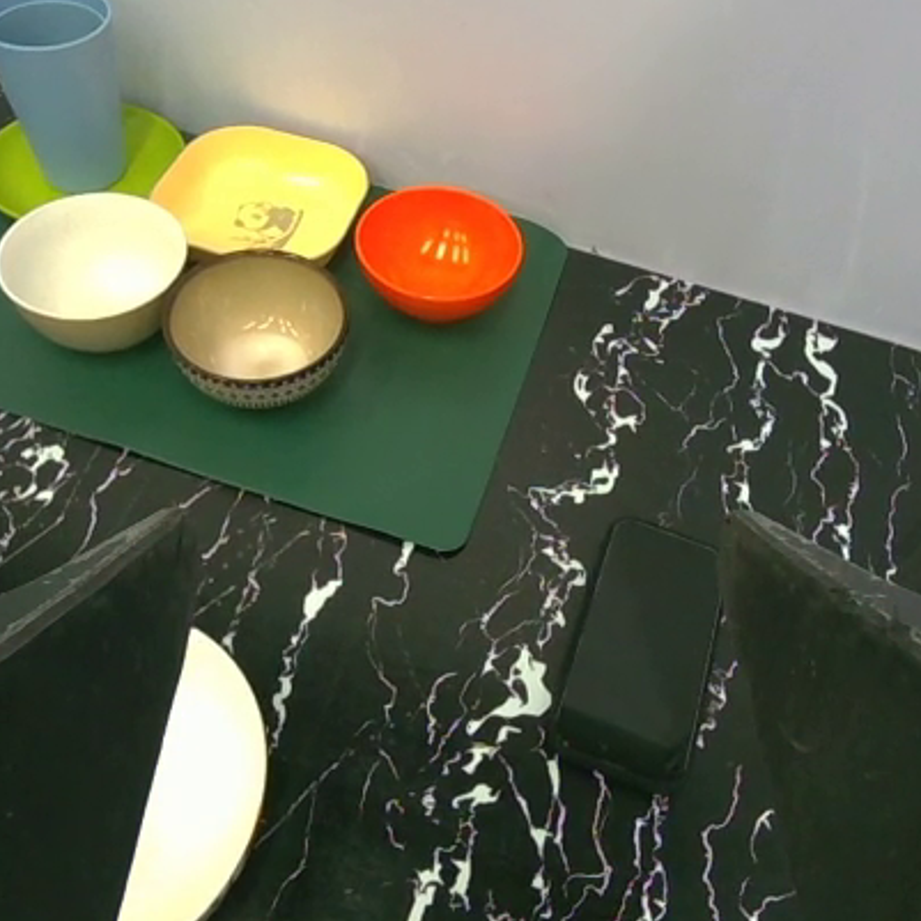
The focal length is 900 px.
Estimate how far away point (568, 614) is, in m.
0.51
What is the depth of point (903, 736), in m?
0.09
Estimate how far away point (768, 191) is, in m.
0.62
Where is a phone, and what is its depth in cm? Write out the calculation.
Position in the image: (632, 699)
Edges: (578, 638), (709, 672)
Size in the image = sqrt((709 - 578)^2 + (672 - 638)^2) = 135 px
True size ≈ 7.4 cm
Depth = focal length * true size / size in the image = 900 * 7.4 / 135 = 49.3 cm
